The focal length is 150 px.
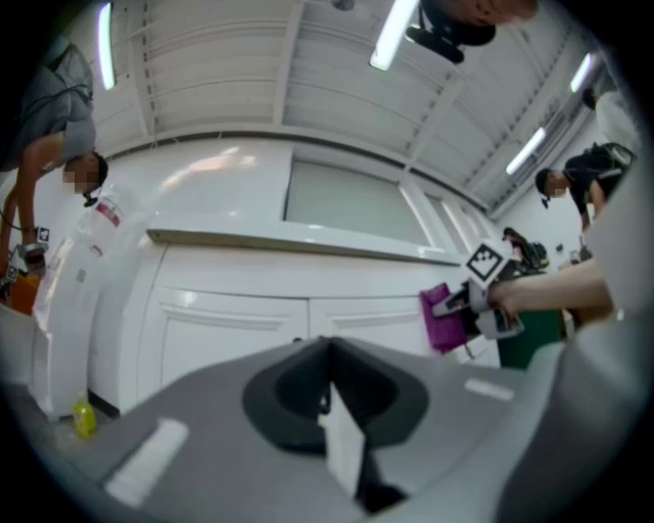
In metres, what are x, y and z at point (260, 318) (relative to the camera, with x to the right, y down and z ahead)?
(-0.109, 0.090, 0.226)

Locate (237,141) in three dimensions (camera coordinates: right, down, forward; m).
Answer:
(-1.094, -1.463, 1.412)

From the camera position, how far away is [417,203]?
1791 mm

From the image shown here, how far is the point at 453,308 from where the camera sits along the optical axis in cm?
23.8

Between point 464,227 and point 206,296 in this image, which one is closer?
point 206,296

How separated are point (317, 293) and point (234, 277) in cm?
15.0

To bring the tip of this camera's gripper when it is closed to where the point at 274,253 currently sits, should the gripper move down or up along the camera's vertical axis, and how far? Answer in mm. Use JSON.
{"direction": "up", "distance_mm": 70}

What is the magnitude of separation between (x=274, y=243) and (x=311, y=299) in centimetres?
12.3

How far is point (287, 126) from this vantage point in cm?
144.6

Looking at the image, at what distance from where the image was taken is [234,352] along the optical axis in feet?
0.628

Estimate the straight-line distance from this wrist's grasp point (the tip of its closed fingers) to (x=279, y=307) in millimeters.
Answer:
162

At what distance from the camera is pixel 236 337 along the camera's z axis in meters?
0.203

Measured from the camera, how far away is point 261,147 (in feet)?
4.671

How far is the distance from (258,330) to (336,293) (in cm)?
15.0

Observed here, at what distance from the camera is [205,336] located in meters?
0.188

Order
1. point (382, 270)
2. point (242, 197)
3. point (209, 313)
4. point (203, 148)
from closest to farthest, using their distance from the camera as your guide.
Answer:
point (209, 313) → point (382, 270) → point (242, 197) → point (203, 148)

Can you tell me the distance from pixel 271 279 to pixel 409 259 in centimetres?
33.2

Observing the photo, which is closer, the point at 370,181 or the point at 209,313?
the point at 209,313

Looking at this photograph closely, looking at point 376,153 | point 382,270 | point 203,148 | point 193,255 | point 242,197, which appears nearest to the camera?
point 193,255

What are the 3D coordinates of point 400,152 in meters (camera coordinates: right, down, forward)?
(1.111, -1.700, 1.955)

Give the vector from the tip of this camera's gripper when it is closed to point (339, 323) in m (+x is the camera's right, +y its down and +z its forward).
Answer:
(0.012, 0.054, 0.148)

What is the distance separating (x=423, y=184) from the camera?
2.156 m

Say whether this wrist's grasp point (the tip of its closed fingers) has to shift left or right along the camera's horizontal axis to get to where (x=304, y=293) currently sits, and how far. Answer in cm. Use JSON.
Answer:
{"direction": "left", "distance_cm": 5.1}

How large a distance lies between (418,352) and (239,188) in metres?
1.376

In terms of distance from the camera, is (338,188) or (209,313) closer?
(209,313)

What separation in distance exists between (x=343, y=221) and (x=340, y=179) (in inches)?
29.39

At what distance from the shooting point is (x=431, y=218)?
1.586 m
